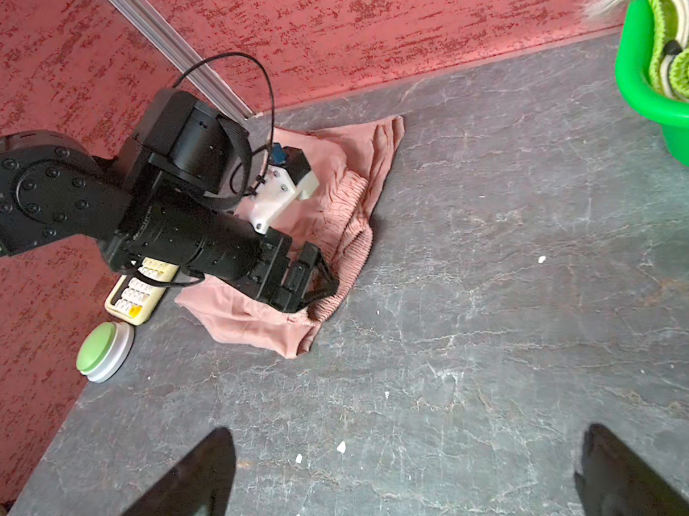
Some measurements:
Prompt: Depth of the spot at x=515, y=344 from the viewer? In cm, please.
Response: 30.5 centimetres.

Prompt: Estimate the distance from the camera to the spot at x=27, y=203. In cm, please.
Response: 26.5 centimetres.

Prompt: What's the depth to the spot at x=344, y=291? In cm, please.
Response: 44.2 centimetres.

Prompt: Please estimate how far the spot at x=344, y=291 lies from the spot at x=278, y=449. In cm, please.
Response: 16.0 centimetres.

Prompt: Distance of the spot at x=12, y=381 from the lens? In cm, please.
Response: 66.8 centimetres.

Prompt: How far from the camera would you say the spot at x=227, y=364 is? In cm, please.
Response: 50.9 centimetres.

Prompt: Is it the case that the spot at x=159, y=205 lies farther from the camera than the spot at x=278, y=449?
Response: No.

